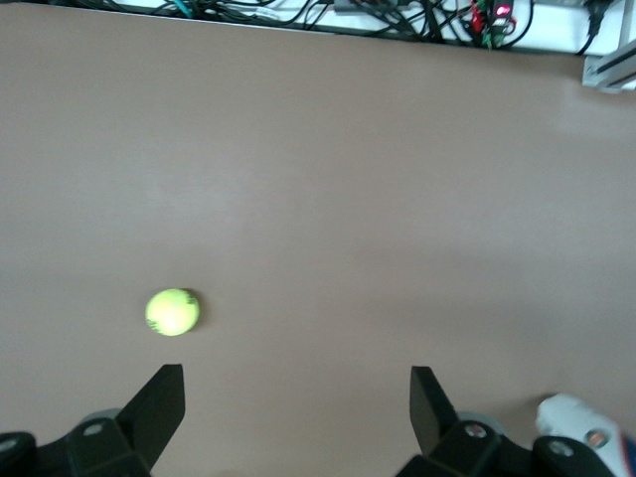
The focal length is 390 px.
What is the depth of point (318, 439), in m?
0.612
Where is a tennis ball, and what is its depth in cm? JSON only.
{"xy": [173, 308], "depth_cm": 54.3}
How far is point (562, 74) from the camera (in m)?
0.583
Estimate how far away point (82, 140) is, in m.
0.587
